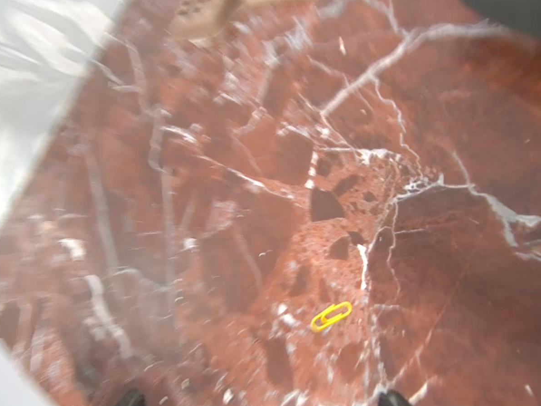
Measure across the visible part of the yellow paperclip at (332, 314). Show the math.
True span: about 3.0 cm
Edges: (310, 326), (351, 305)
Span in the image = sqrt((351 - 310)^2 + (326 - 305)^2) = 46 px
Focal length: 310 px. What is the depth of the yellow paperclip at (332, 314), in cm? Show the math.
Distance from the camera = focal length * true span / span in the image = 310 * 3.0 / 46 = 20.2 cm
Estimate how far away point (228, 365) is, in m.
0.231
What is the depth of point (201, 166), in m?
0.298
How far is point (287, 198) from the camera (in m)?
0.241
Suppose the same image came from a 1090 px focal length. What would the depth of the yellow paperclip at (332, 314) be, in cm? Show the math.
Distance from the camera = focal length * true span / span in the image = 1090 * 3.0 / 46 = 71.1 cm
